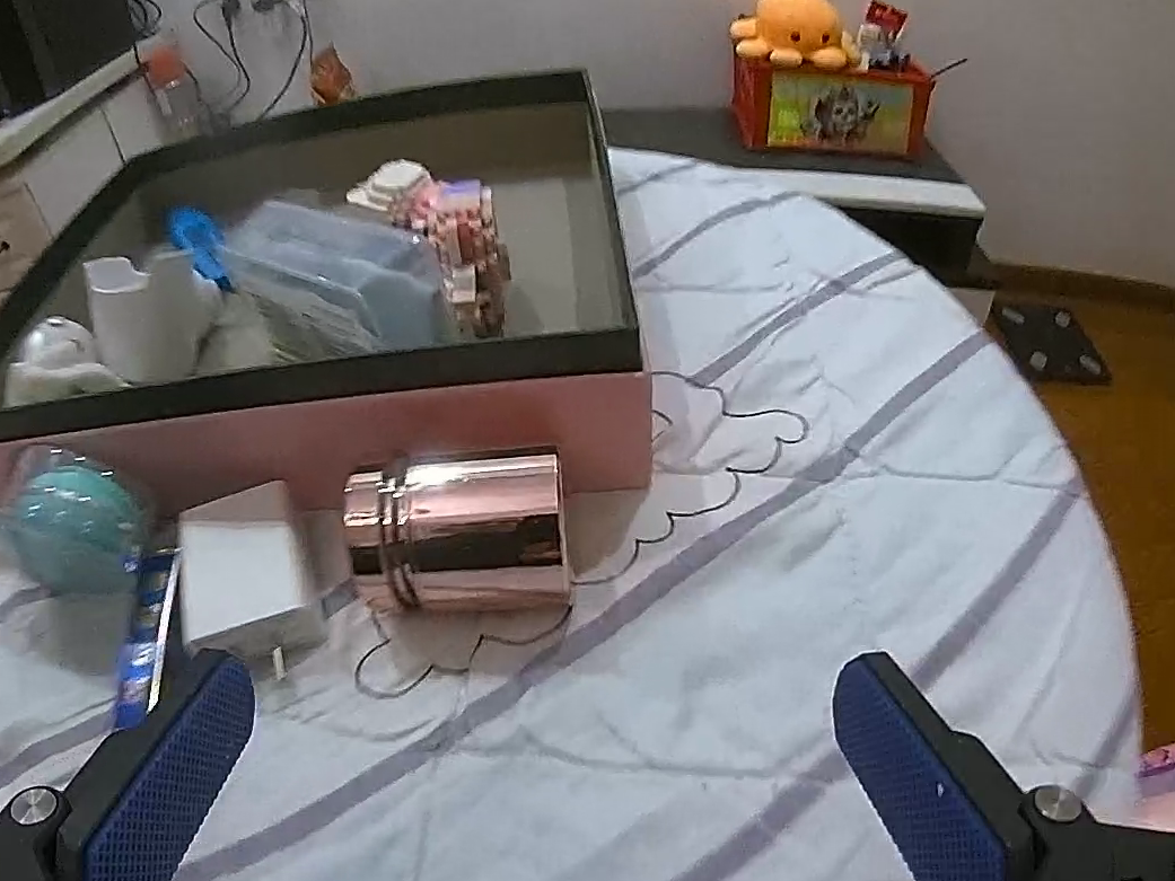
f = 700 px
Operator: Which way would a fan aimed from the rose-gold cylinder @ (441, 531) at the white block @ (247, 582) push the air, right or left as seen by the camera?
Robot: left
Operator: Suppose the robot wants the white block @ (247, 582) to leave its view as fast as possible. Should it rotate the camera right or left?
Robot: right
